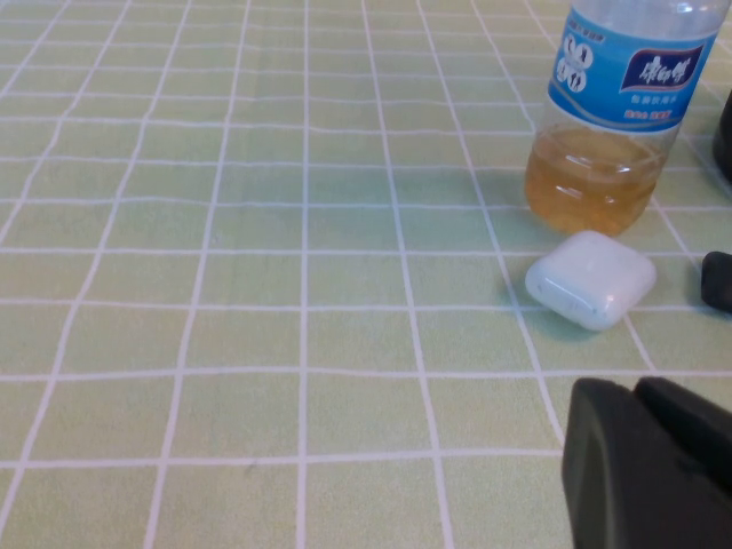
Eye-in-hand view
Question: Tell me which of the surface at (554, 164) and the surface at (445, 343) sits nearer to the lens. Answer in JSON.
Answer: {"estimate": "surface at (445, 343)"}

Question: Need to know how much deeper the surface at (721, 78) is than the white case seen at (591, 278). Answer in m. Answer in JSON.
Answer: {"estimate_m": 0.208}

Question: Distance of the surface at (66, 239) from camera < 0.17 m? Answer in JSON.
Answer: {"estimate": false}

